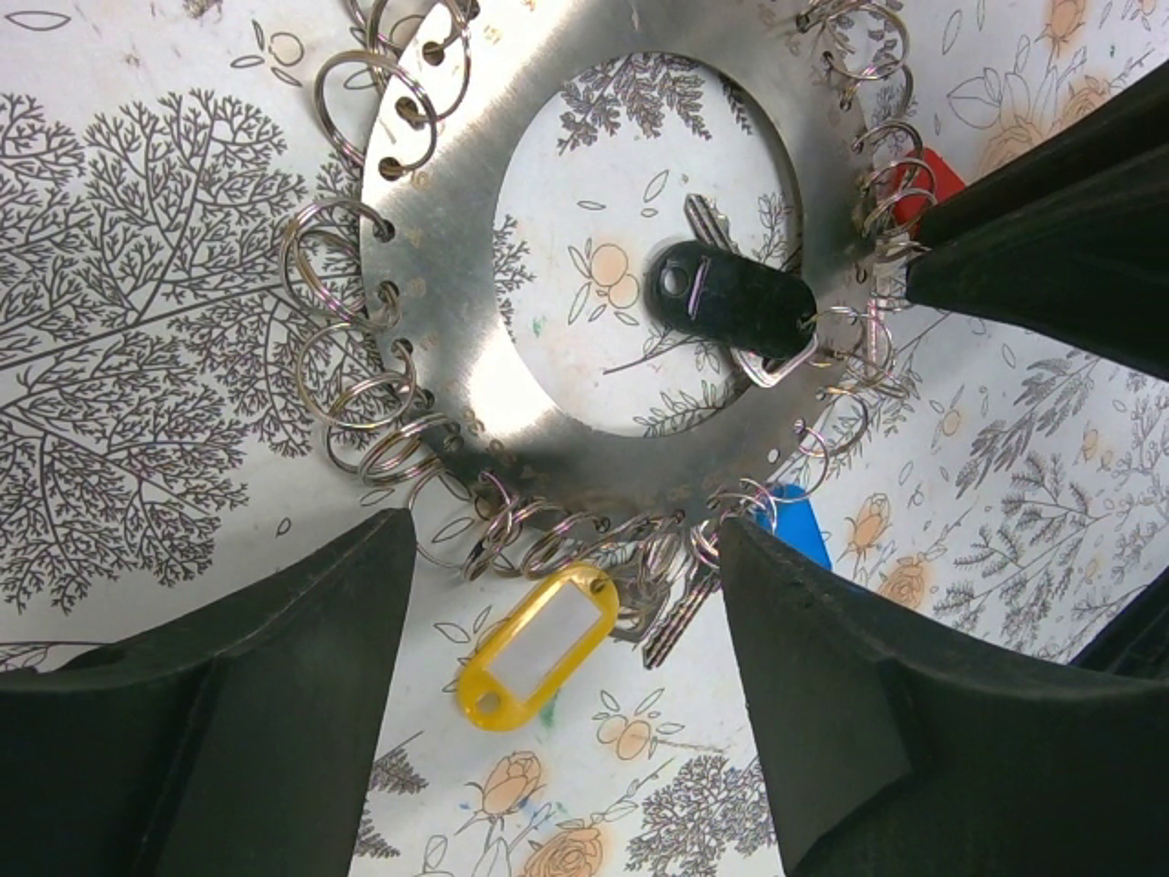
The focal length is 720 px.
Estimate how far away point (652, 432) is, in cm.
18.5
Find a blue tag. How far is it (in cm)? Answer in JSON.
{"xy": [797, 528], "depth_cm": 21.6}
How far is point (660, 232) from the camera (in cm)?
17.0
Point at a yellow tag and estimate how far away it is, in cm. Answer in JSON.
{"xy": [574, 607], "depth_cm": 18.2}
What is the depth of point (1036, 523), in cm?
29.0
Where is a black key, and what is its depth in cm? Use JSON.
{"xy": [713, 293], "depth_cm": 17.3}
